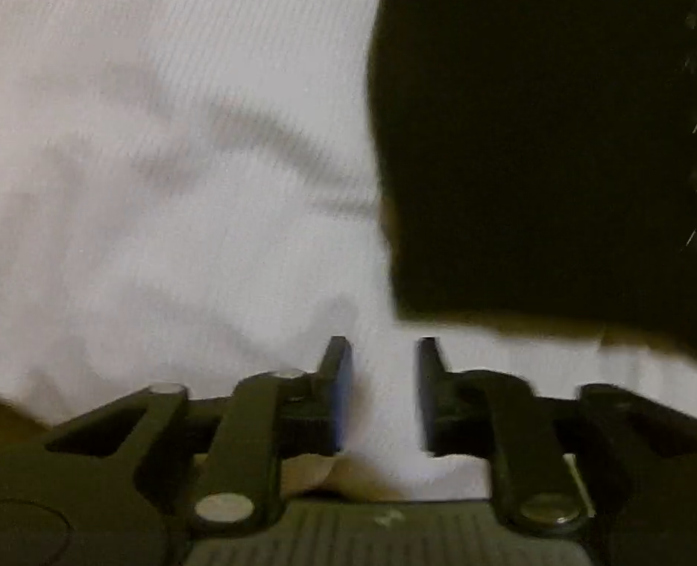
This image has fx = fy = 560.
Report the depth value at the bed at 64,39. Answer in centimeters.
It's about 18.2 centimeters away.
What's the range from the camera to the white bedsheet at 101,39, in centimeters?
18.6 centimeters or so.
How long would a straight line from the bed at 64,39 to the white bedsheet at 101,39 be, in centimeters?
That's roughly 1.6 centimeters.
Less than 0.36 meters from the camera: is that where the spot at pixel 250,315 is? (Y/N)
Y
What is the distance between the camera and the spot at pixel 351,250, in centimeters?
About 20.9 centimeters from the camera.
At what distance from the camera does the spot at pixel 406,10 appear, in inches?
That's 8.6 inches.
